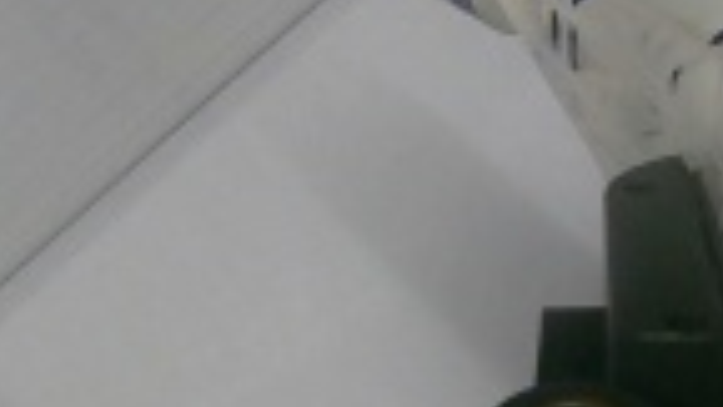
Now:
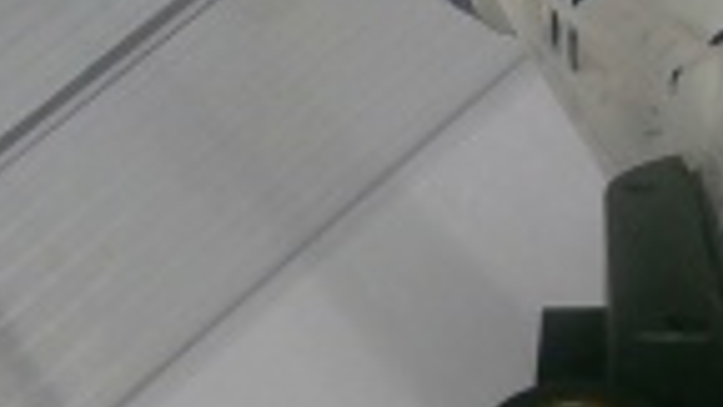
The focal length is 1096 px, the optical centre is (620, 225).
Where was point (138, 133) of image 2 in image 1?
[16, 17]
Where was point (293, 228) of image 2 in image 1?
[178, 102]
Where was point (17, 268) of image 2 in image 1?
out of view
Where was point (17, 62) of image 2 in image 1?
out of view
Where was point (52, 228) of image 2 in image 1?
out of view
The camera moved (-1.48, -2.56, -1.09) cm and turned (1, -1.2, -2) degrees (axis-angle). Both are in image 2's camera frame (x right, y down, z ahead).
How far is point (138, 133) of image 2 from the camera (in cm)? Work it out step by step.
Same point in image 1: (16, 17)
Lens distortion: small
With the camera's turn undone = (16, 17) rotated by (-1, 1.2, 2) degrees = (55, 19)
Disparity in y = 19 - 133 = -114 px
Pixels from centre = 19 - 225 = -206 px
Depth = (focal length × move down - pixels from centre × move ahead) / disparity = (1096 × (-2.56) - (-206) × (-1.09)) / (-114) = (-2805.76 - 224.54) / (-114) = -3030.3 / (-114) = 26.6 cm
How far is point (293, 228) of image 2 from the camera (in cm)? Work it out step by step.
Same point in image 1: (178, 102)
Lens distortion: small
With the camera's turn undone = (178, 102) rotated by (-1, 1.2, 2) degrees = (209, 107)
Disparity in y = 107 - 228 = -121 px
Pixels from centre = 107 - 225 = -118 px
Depth = (focal length × move down - pixels from centre × move ahead) / disparity = (1096 × (-2.56) - (-118) × (-1.09)) / (-121) = (-2805.76 - 128.62) / (-121) = -2934.38 / (-121) = 24.3 cm
